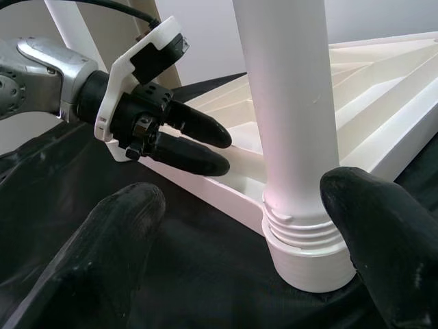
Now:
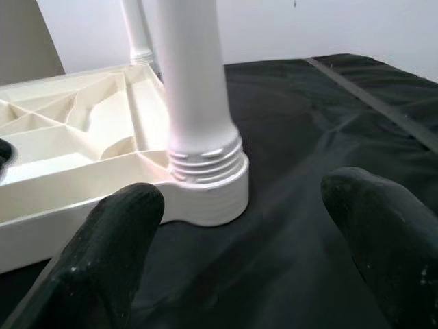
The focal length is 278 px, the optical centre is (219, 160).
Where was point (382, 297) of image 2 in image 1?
on the gripper
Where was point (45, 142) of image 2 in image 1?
hidden
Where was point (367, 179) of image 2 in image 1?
on the gripper
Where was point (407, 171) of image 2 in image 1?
out of view
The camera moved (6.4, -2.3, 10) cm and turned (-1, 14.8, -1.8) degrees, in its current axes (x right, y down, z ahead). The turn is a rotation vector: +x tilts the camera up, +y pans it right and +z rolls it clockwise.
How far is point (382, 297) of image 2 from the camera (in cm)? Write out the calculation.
Same point in image 1: it moves with the camera, so can't triangulate
Estimated depth ≈ 6.9 cm
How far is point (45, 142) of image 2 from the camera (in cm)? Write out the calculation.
Same point in image 1: hidden, so can't triangulate
Estimated depth ≈ 28.9 cm
